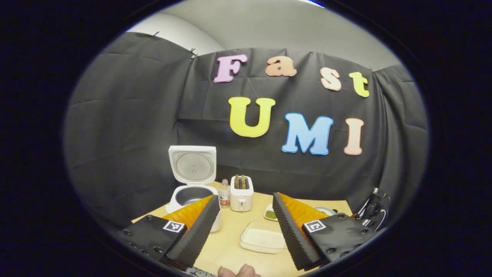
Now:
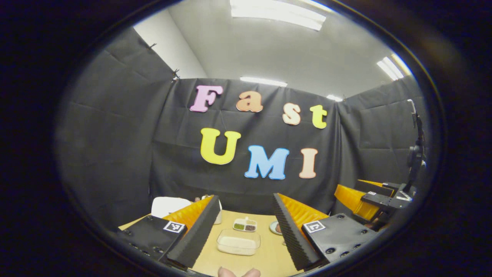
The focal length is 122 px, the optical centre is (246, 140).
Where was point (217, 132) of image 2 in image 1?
[247, 100]
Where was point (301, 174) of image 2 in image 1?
[346, 150]
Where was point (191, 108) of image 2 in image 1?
[215, 80]
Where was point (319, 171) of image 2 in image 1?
[365, 147]
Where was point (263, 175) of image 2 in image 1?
[304, 149]
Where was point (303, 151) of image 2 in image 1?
[348, 121]
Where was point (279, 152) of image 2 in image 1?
[322, 121]
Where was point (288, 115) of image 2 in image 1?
[327, 80]
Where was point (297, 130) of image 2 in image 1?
[339, 97]
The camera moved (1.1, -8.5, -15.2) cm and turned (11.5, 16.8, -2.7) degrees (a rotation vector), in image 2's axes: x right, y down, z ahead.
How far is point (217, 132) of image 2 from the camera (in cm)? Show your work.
In image 1: (247, 100)
Lens distortion: too large to triangulate
Estimated depth ≈ 109.5 cm
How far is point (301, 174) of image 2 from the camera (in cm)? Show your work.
In image 1: (346, 150)
Lens distortion: too large to triangulate
Estimated depth ≈ 98.7 cm
